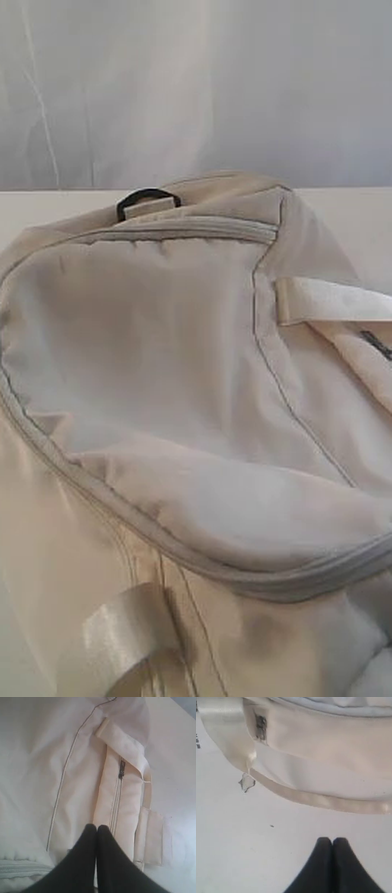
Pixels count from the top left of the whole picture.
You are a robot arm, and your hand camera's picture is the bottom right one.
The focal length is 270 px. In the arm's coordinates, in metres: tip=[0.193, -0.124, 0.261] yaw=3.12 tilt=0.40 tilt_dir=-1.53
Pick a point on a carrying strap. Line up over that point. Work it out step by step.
Carrying strap: pixel (334, 802)
Going straight down, the gripper lands at: (333, 816)
Gap right in the picture ≈ 0.001 m
Gap up in the picture ≈ 0.019 m
Picture right, in the arm's axes = (cos(yaw), sin(yaw)) = (cos(3.12), sin(3.12)) = (-1.000, 0.022)
Picture up, in the arm's axes = (-sin(yaw), cos(yaw)) = (-0.022, -1.000)
Move = gap right × picture right + gap up × picture up = 0.001 × (-1.000, 0.022) + 0.019 × (-0.022, -1.000) = (-0.001, -0.019) m
New position = tip + move = (0.193, -0.124) + (-0.001, -0.019) = (0.192, -0.143) m
Distance to move = √((-0.001)² + (-0.019)²) = 0.019 m
Lined up to begin with (within 0.02 m)? 0.019 < 0.02, so yes
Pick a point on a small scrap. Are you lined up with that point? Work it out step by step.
Small scrap: pixel (247, 782)
Going straight down, the gripper lands at: (333, 816)
Gap right in the picture ≈ -0.119 m
Gap up in the picture ≈ 0.045 m
Picture right, in the arm's axes = (cos(yaw), sin(yaw)) = (cos(3.12), sin(3.12)) = (-1.000, 0.022)
Picture up, in the arm's axes = (-sin(yaw), cos(yaw)) = (-0.022, -1.000)
Move = gap right × picture right + gap up × picture up = -0.119 × (-1.000, 0.022) + 0.045 × (-0.022, -1.000) = (0.118, -0.048) m
New position = tip + move = (0.193, -0.124) + (0.118, -0.048) = (0.311, -0.172) m
Distance to move = √(0.118² + (-0.048)²) = 0.127 m
Lined up (within 0.02 m)? 0.127 ≥ 0.02, so no
